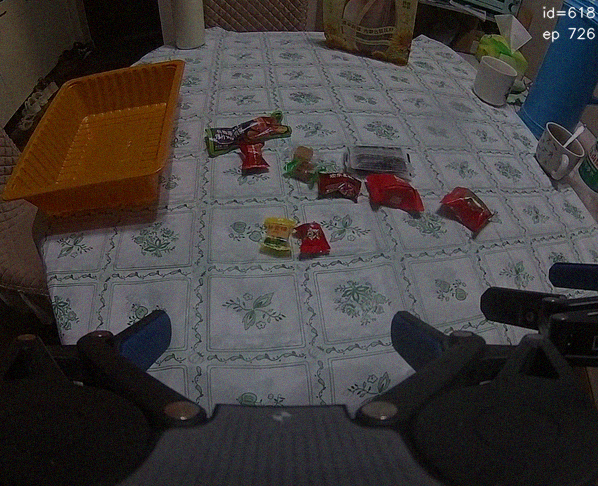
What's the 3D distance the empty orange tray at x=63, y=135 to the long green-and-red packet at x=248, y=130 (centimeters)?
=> 28.5 cm
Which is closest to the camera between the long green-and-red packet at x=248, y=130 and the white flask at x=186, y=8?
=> The long green-and-red packet is closer to the camera.
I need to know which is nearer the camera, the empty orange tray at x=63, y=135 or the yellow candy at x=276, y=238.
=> The yellow candy, it seems.
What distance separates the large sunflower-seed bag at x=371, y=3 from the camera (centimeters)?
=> Approximately 52.8 cm.
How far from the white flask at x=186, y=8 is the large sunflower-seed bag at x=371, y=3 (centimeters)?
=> Close to 37.5 cm.
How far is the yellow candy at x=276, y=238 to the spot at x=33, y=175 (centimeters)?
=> I get 32.0 cm.
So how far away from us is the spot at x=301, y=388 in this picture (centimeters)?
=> Somewhere near 26.1 cm.
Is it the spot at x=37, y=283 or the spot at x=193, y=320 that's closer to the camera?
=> It looks like the spot at x=193, y=320 is nearer.
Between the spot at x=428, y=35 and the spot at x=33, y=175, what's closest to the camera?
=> the spot at x=33, y=175
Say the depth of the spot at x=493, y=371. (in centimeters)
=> Around 7.9 cm.
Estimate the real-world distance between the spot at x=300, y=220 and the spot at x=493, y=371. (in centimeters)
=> It's about 29.5 cm.
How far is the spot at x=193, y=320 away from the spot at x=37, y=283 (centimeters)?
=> That's roughly 61.8 cm.
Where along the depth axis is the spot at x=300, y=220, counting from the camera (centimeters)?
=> About 36.3 cm.
